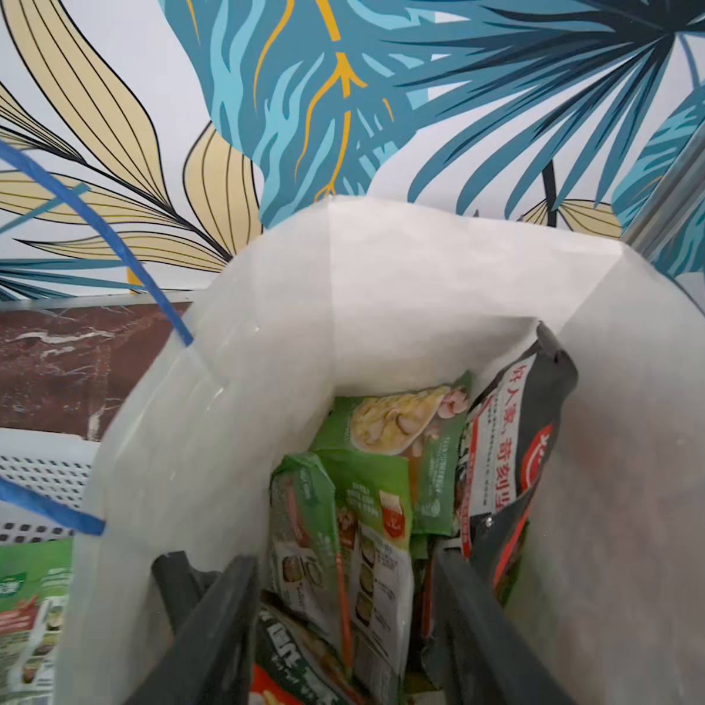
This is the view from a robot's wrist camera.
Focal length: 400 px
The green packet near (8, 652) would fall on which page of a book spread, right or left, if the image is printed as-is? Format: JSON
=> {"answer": "left"}
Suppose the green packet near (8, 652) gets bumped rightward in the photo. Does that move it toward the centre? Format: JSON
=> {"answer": "yes"}
